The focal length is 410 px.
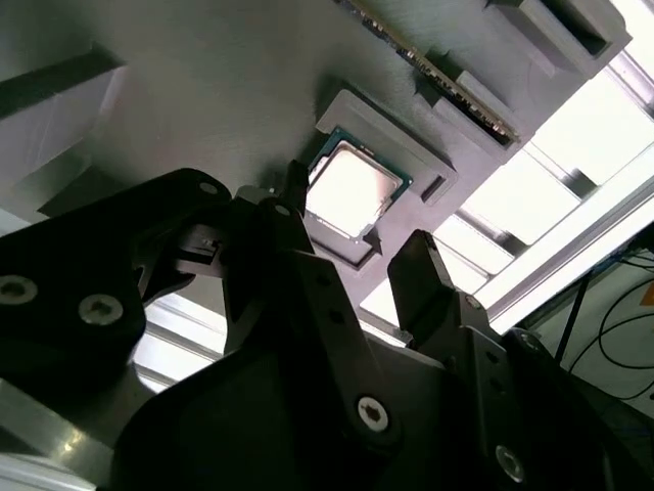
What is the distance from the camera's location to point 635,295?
1.160 m

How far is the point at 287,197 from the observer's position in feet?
0.431

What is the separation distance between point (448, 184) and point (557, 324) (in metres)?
1.254

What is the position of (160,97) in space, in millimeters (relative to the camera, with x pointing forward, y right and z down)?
(154, -63, -56)

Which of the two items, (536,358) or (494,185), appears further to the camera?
(494,185)

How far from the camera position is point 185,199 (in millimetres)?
101

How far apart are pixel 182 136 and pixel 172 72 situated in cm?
2.5

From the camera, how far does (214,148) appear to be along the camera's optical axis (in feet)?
0.543

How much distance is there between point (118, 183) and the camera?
0.571ft

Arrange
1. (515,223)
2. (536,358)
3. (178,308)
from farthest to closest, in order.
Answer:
(178,308) → (515,223) → (536,358)

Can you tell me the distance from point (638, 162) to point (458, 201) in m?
0.081

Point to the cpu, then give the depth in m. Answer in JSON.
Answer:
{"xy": [354, 188], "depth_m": 0.161}

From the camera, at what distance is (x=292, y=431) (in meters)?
0.064

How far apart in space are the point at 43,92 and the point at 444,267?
0.430 feet

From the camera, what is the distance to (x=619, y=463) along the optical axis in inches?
3.14

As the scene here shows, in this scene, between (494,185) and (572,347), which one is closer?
(494,185)

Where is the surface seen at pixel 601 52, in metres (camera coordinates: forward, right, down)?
(0.122, 0.084, -0.058)

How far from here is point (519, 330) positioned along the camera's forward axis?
11.3 cm
